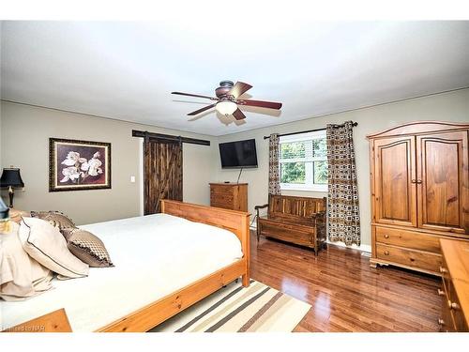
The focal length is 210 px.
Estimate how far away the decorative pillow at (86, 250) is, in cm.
149.5
